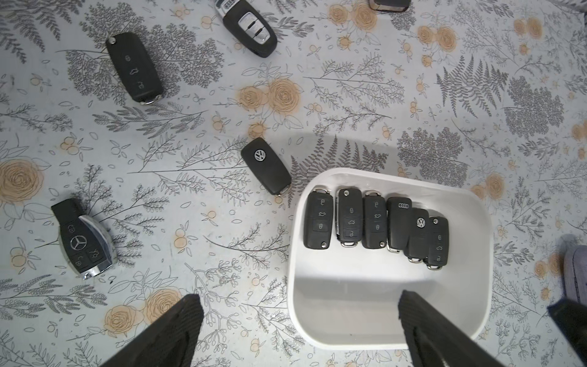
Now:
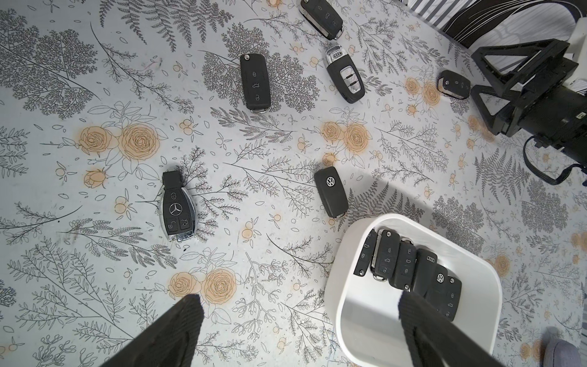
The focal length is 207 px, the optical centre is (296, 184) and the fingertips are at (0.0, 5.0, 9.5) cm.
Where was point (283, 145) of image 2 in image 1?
[195, 131]
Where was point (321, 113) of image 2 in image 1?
[232, 81]
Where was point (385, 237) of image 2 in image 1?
[343, 197]
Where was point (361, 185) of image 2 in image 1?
[304, 148]
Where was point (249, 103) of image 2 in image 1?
[133, 95]
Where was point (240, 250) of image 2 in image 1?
[177, 262]
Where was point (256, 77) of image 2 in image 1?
[131, 61]
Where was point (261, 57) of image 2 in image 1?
[132, 35]
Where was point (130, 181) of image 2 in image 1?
[21, 227]
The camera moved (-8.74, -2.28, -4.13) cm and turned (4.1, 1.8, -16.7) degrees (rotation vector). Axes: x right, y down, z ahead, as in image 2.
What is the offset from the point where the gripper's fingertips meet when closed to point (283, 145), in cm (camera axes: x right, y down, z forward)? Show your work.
In image 1: (195, 131)
Lens distortion: small
Without the rotation = (195, 131) rotated by (-4.1, -1.8, 16.7) degrees = (206, 118)
Disparity in x = 206 − 283 = -77 px
Pixels from centre = 206 − 296 = -90 px
Depth = (focal length × move right − pixels from centre × move ahead) ÷ disparity = (207 × (-8.74) − (-90) × (-4.13)) ÷ (-77) = (-1809.18 − 371.7) ÷ (-77) = -2180.88 ÷ (-77) = 28.3 cm
Right of the camera ≈ -1.9 cm
Down from the camera ≈ -5.0 cm
From the fingertips = (right, down, depth) − fingertips = (-1.9, -5.0, 28.3) − (0.0, 5.0, 9.5) = (-1.9, -10.0, 18.8) cm
Between the fingers? no
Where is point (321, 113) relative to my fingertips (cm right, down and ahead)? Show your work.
In image 1: (232, 81)
Lens distortion: small
Without the rotation = (232, 81) rotated by (-4.1, -1.8, 16.7) degrees = (257, 84)
Disparity in x = 257 − 321 = -64 px
Pixels from centre = 257 − 296 = -39 px
Depth = (focal length × move right − pixels from centre × move ahead) ÷ disparity = (207 × (-8.74) − (-39) × (-4.13)) ÷ (-64) = (-1809.18 − 161.07) ÷ (-64) = -1970.25 ÷ (-64) = 30.8 cm
Right of the camera ≈ 3.7 cm
Down from the camera ≈ -9.9 cm
From the fingertips = (right, down, depth) − fingertips = (3.7, -9.9, 30.8) − (0.0, 5.0, 9.5) = (3.7, -14.9, 21.3) cm
Between the fingers? no
